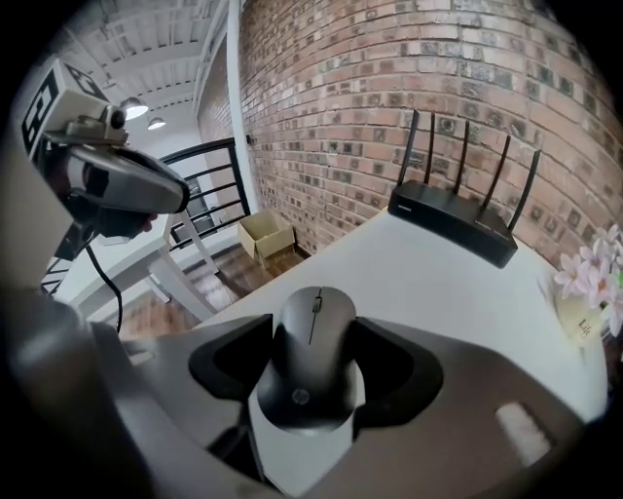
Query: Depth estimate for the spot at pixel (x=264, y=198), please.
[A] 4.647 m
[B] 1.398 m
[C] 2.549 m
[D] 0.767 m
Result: B
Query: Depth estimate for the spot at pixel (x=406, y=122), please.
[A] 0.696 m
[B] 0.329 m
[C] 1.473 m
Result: B
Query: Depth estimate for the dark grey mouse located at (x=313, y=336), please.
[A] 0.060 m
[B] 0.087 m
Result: B
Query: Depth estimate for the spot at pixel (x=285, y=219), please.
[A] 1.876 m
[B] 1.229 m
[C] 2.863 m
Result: B
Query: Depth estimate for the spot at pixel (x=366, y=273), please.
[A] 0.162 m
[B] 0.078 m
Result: A
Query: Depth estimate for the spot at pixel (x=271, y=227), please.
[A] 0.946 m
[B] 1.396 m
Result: B
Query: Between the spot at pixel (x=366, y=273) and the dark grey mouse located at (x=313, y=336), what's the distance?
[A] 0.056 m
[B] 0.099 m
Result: B
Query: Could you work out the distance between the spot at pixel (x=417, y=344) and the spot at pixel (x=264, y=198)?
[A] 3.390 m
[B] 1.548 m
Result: B
